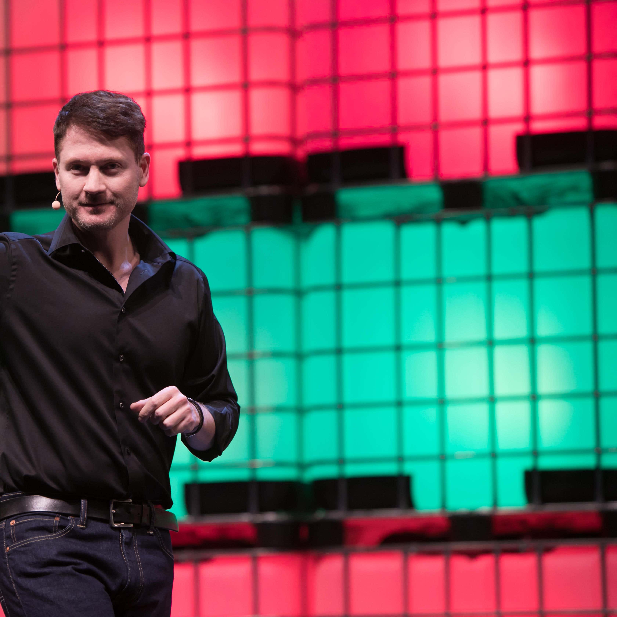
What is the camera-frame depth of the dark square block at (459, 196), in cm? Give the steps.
Edges: (442, 194), (482, 194)
Physical size parallel to the image plane ≈ 28.5 cm
Size in pixels = 482 − 442 = 40 px
Focal length ≈ 2040 px
Distance from the camera = focal length × physical size ÷ size in pixels = 2040 × 28.5 ÷ 40 = 1453.5 cm
